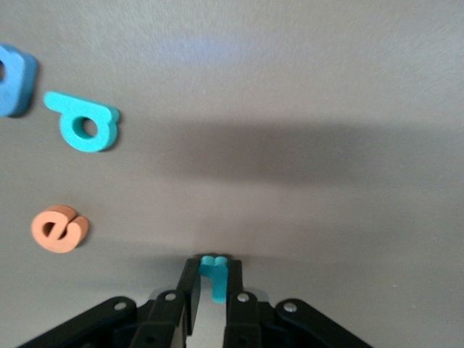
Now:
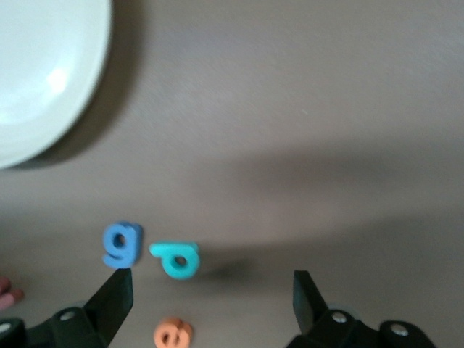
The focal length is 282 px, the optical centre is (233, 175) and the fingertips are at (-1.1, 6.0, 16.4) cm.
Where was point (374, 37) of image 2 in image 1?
out of view
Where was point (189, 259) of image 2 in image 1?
[102, 128]
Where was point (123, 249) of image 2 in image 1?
[1, 83]
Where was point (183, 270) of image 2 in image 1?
[90, 141]
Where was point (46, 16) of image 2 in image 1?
out of view
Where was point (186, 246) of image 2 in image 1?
[102, 108]
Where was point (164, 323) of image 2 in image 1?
[52, 212]
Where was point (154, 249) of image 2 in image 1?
[51, 98]
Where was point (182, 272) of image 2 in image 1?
[87, 143]
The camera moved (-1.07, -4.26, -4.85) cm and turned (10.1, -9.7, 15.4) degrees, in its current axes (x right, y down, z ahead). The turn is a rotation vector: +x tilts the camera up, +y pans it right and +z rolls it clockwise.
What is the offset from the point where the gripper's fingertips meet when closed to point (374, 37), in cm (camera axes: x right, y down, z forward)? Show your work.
Match in image 1: out of view, so can't triangulate
Estimated depth ≈ 16.7 cm
Right of the camera ≈ 8.5 cm
Down from the camera ≈ -8.3 cm
Offset = (right, down, depth) − fingertips = (8.5, -8.3, 16.7) − (-1.1, 6.0, 16.4) = (9.6, -14.3, 0.3) cm
Between the fingers? no
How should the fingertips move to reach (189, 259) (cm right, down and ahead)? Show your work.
Match in image 1: (102, 128)
Lens distortion: small
Without the rotation = (102, 128) rotated by (-10.1, 9.7, -15.4) degrees = (156, 207)
Parallax in y = 207 − 259 = -52 px
Pixels from centre = 207 − 175 = 32 px
Depth = (focal length × move down − pixels from centre × move ahead) ÷ parallax = (282 × (-4.26) − 32 × (-4.85)) ÷ (-52) = (-1201.32 − (-155.2)) ÷ (-52) = -1046.12 ÷ (-52) = 20.1 cm
Right of the camera = (x − centre x) × depth ÷ focal length = (189 − 233) × 20.1 ÷ 282 = -3.1 cm
Down from the camera = (y − centre y) × depth ÷ focal length = (259 − 175) × 20.1 ÷ 282 = 6.0 cm
Offset = (right, down, depth) − fingertips = (-3.1, 6.0, 20.1) − (-1.1, 6.0, 16.4) = (-2.0, 0.0, 3.7) cm
Between the fingers? no
